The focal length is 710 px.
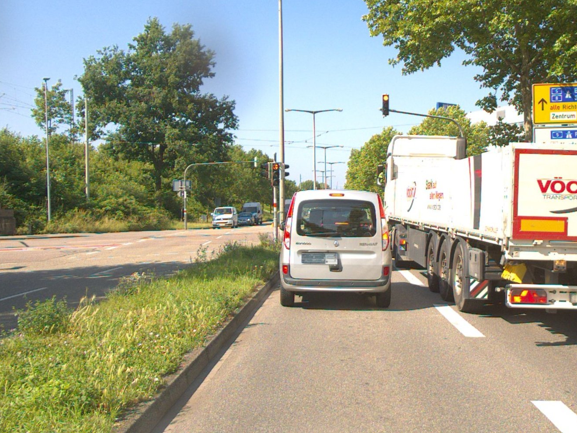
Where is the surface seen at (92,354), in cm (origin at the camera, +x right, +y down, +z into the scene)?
(-175, 118, 648)

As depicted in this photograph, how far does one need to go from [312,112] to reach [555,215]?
58.0 m

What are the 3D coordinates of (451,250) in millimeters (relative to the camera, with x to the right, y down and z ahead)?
(2700, 536, 11553)

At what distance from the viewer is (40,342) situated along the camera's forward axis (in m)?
6.98

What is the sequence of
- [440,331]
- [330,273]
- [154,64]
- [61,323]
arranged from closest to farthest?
1. [61,323]
2. [440,331]
3. [330,273]
4. [154,64]

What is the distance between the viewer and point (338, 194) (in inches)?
447

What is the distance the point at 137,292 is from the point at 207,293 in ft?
4.99

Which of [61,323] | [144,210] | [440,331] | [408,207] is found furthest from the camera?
[144,210]

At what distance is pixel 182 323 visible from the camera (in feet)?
25.1

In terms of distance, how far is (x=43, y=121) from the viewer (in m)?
62.3

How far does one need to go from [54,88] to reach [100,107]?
43.0 feet

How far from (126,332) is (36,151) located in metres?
51.6

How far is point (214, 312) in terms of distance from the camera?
8.61m

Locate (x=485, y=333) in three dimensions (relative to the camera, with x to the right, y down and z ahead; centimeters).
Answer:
(243, 137, 858)

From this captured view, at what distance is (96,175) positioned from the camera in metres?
67.4

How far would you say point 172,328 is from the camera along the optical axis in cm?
754

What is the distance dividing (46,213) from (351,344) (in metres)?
46.5

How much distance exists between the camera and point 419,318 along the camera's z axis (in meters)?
9.95

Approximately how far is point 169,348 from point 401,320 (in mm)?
4114

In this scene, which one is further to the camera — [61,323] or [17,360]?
[61,323]

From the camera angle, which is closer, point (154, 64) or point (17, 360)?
point (17, 360)

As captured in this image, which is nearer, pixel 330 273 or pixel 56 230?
pixel 330 273

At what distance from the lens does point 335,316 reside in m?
10.1
